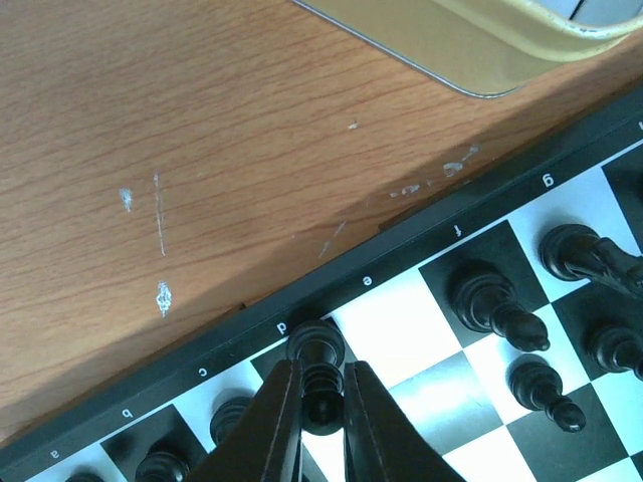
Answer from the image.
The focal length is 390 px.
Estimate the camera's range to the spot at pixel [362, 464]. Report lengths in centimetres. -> About 6 cm from the camera.
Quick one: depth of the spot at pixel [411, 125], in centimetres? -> Close to 13 cm.
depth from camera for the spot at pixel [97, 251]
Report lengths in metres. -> Depth: 0.14 m.
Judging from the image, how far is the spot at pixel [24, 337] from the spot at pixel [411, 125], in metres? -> Approximately 0.16 m.
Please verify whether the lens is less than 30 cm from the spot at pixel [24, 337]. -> Yes
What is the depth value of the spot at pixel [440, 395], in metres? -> 0.13 m, roughly.
